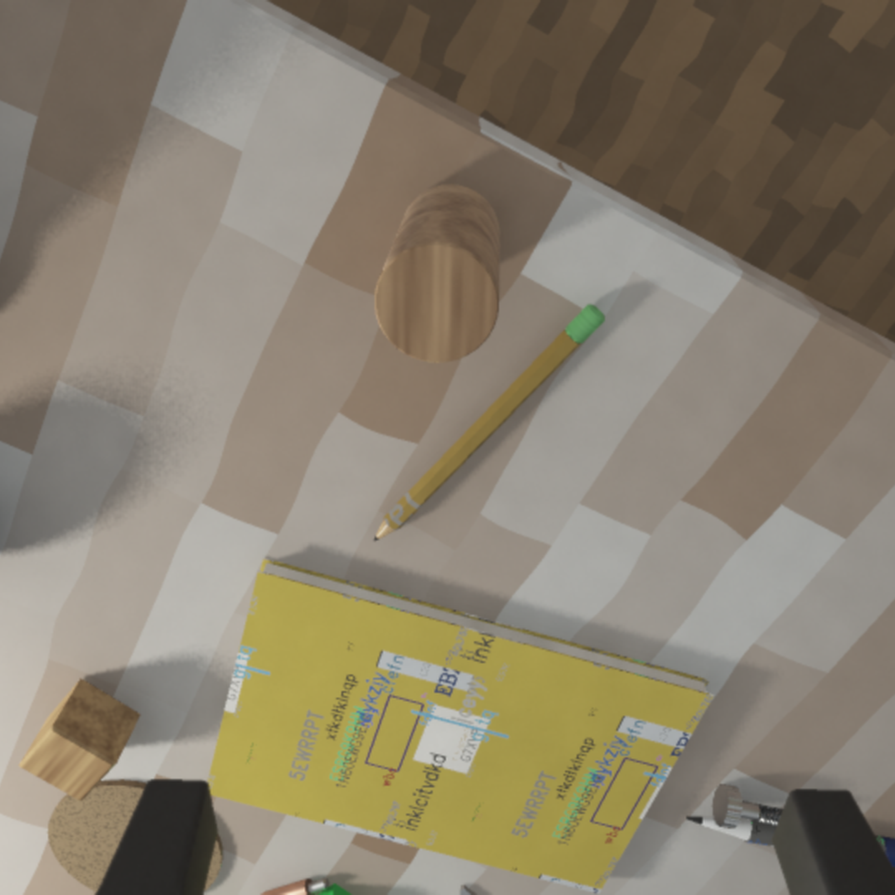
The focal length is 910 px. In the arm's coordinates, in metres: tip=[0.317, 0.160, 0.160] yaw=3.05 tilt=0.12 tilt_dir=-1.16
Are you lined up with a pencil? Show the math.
Pencil: at (493, 418)
Where the gripper would land: (500, 294)
Gap right in the picture ≈ -0.001 m
Gap up in the picture ≈ -0.046 m
Picture right, in the arm's axes = (cos(yaw), sin(yaw)) = (cos(3.05), sin(3.05)) = (-0.996, 0.091)
Picture up, in the arm's axes = (-sin(yaw), cos(yaw)) = (-0.091, -0.996)
Move = gap right * picture right + gap up * picture up = -0.001 * (-0.996, 0.091) + (-0.046) * (-0.091, -0.996) = (0.005, 0.046) m
Target = tip + move = (0.317, 0.160) + (0.005, 0.046) = (0.322, 0.206) m
Length of the move = sqrt(0.005^2 + 0.046^2) = 0.046 m
Lined up (within 0.02 m)? 0.046 >= 0.02, so no
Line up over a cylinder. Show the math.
Cylinder: at (441, 275)
Where the gripper would land: (500, 294)
Gap right in the picture ≈ -0.017 m
Gap up in the picture ≈ 0.031 m
Picture right, in the arm's axes = (cos(yaw), sin(yaw)) = (cos(3.05), sin(3.05)) = (-0.996, 0.091)
Picture up, in the arm's axes = (-sin(yaw), cos(yaw)) = (-0.091, -0.996)
Move = gap right * picture right + gap up * picture up = -0.017 * (-0.996, 0.091) + 0.031 * (-0.091, -0.996) = (0.014, -0.032) m
Target = tip + move = (0.317, 0.160) + (0.014, -0.032) = (0.331, 0.128) m
Length of the move = sqrt(0.014^2 + (-0.032)^2) = 0.035 m
Already lined up (within 0.02 m)? 0.035 >= 0.02, so no
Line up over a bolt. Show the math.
Bolt: at (740, 809)
Where the gripper would land: (500, 294)
Gap right in the picture ≈ 0.122 m
Gap up in the picture ≈ -0.238 m
Picture right, in the arm's axes = (cos(yaw), sin(yaw)) = (cos(3.05), sin(3.05)) = (-0.996, 0.091)
Picture up, in the arm's axes = (-sin(yaw), cos(yaw)) = (-0.091, -0.996)
Move = gap right * picture right + gap up * picture up = 0.122 * (-0.996, 0.091) + (-0.238) * (-0.091, -0.996) = (-0.100, 0.248) m
Target = tip + move = (0.317, 0.160) + (-0.100, 0.248) = (0.217, 0.408) m
Length of the move = sqrt((-0.100)^2 + 0.248^2) = 0.267 m
Already lined up (within 0.02 m)? 0.267 >= 0.02, so no
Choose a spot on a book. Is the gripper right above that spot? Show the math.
Book: at (446, 728)
Where the gripper would land: (500, 294)
Gap right in the picture ≈ -0.014 m
Gap up in the picture ≈ -0.203 m
Picture right, in the arm's axes = (cos(yaw), sin(yaw)) = (cos(3.05), sin(3.05)) = (-0.996, 0.091)
Picture up, in the arm's axes = (-sin(yaw), cos(yaw)) = (-0.091, -0.996)
Move = gap right * picture right + gap up * picture up = -0.014 * (-0.996, 0.091) + (-0.203) * (-0.091, -0.996) = (0.032, 0.201) m
Target = tip + move = (0.317, 0.160) + (0.032, 0.201) = (0.349, 0.361) m
Length of the move = sqrt(0.032^2 + 0.201^2) = 0.204 m
Lined up (within 0.02 m)? 0.204 >= 0.02, so no
